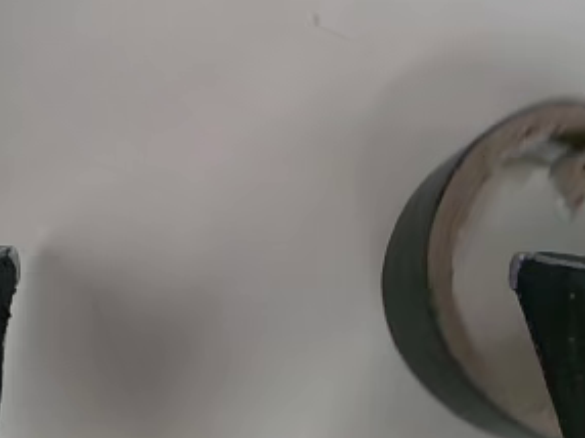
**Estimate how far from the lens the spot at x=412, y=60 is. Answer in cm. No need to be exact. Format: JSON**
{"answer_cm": 13}

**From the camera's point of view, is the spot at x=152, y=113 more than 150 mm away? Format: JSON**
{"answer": false}

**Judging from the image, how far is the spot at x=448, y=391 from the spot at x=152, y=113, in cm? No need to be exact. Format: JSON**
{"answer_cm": 6}

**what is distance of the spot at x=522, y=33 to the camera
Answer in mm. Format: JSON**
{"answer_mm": 131}

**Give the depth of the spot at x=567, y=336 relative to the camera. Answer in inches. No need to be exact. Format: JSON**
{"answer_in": 4}

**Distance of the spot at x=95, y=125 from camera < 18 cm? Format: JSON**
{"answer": true}

